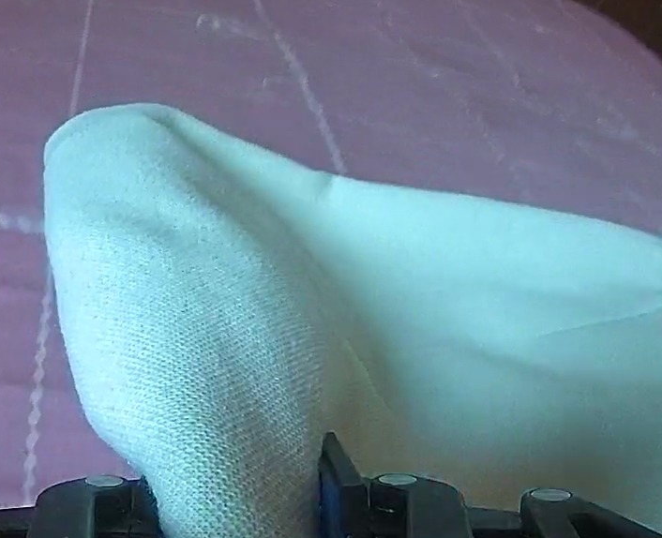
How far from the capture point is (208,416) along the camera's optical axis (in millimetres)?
126

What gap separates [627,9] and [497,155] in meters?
2.41

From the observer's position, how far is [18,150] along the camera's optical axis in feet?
1.07

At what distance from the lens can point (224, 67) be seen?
462mm

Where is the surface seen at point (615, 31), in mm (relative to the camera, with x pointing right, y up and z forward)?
(539, 438, 1181)

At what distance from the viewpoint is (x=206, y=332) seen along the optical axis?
0.449 ft

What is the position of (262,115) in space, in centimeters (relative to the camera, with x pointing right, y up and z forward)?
(-4.2, 9.5, 42.6)

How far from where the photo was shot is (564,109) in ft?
2.37

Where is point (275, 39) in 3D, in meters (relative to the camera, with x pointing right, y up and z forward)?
(-0.042, 0.184, 0.541)

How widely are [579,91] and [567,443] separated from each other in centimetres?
67.3

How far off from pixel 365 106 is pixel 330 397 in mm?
368

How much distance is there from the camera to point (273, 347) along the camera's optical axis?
0.474ft

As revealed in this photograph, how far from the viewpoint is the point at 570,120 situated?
0.69 meters

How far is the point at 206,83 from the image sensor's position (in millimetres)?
434

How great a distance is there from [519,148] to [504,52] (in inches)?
11.69

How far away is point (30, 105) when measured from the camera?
35.2 centimetres

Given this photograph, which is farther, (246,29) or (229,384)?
(246,29)

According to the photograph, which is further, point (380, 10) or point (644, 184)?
point (380, 10)

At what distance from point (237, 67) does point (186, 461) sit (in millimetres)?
392

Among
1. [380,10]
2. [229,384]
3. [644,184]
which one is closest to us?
[229,384]

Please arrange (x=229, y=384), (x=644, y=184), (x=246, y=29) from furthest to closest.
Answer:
1. (x=644, y=184)
2. (x=246, y=29)
3. (x=229, y=384)

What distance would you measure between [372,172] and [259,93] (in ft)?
0.31
